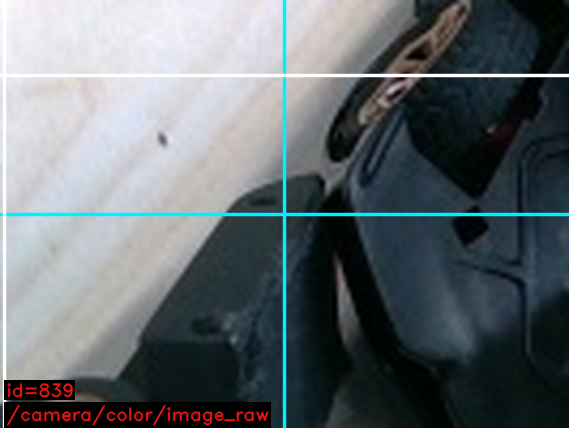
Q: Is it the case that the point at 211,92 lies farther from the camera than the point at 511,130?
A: yes
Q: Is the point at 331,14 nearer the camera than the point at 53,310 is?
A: no
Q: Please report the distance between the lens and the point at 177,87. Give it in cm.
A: ~13.5 cm
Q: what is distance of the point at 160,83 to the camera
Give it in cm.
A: ~13.5 cm
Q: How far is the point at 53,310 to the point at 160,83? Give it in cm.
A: ~3.5 cm
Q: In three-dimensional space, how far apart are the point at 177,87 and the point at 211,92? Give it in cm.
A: ~0.5 cm
